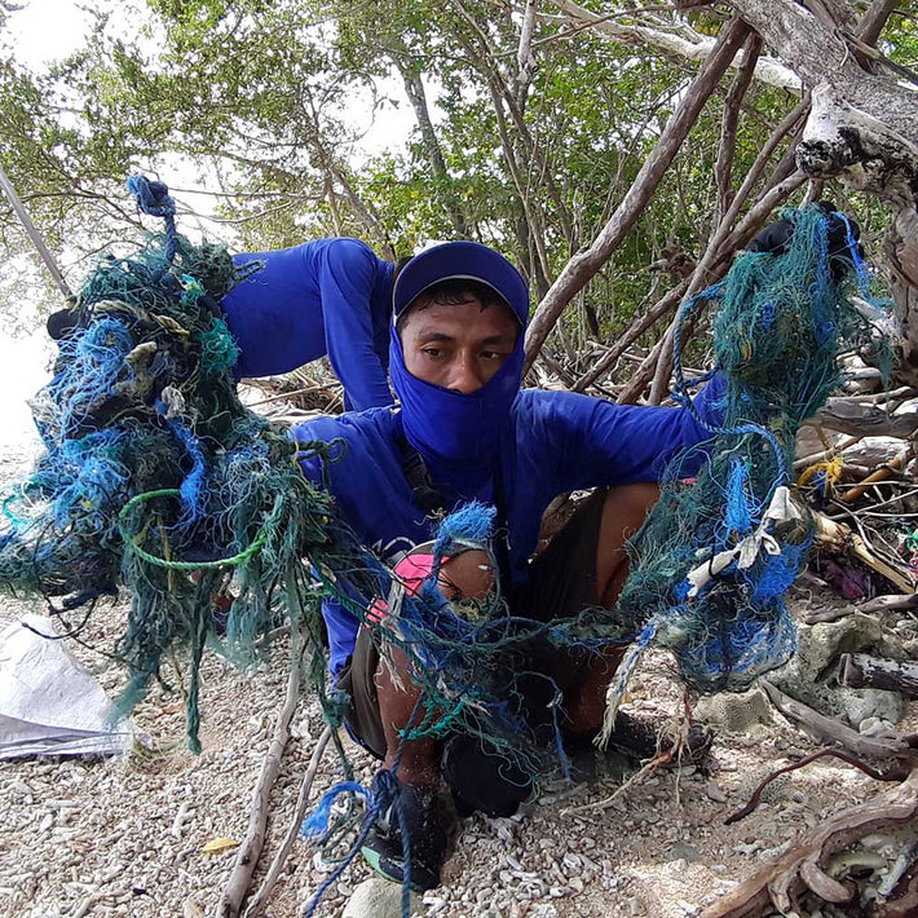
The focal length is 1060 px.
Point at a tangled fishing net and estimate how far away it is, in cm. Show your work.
Position in the image: (750, 462)
Edge pixels: (607, 729), (824, 210)
Apparent size = √((824 - 607)² + (729 - 210)²) = 563 px
True size ≈ 75.7 cm
Distance = focal length × true size / apparent size = 1060 × 75.7 / 563 = 142.5 cm
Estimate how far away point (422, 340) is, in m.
1.56
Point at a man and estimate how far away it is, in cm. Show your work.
Position in the image: (501, 469)
Edge pixels: (433, 883), (506, 263)
Apparent size = √((506 - 433)² + (883 - 263)²) = 624 px
True size ≈ 94.6 cm
Distance = focal length × true size / apparent size = 1060 × 94.6 / 624 = 160.7 cm
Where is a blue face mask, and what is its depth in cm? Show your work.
Position in the image: (455, 411)
Edge pixels: (398, 400), (508, 420)
Apparent size = √((508 - 398)² + (420 - 400)²) = 112 px
True size ≈ 16.6 cm
Distance = focal length × true size / apparent size = 1060 × 16.6 / 112 = 157.1 cm
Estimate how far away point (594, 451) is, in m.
1.66
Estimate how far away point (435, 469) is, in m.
1.62
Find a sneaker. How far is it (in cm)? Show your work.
Position in the image: (422, 837)
Edge pixels: (392, 881), (440, 788)
Apparent size = √((440 - 392)² + (881 - 788)²) = 105 px
True size ≈ 15.6 cm
Distance = focal length × true size / apparent size = 1060 × 15.6 / 105 = 157.5 cm
